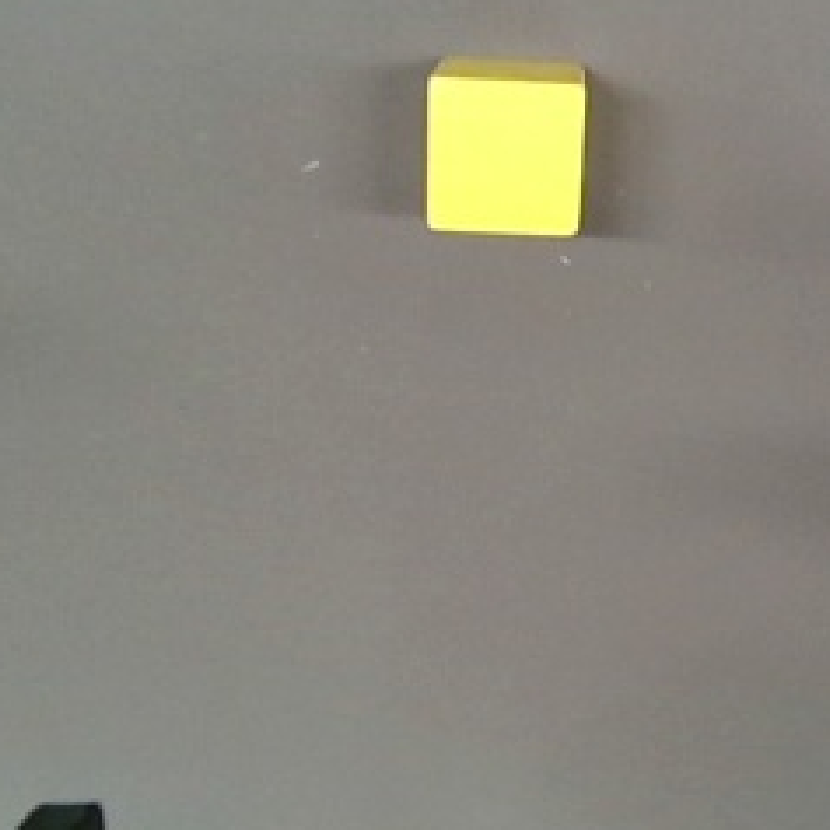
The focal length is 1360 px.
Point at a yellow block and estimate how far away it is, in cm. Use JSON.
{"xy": [502, 113], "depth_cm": 42.6}
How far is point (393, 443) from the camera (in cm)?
51.9
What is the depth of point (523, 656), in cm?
55.0
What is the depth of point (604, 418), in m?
0.515
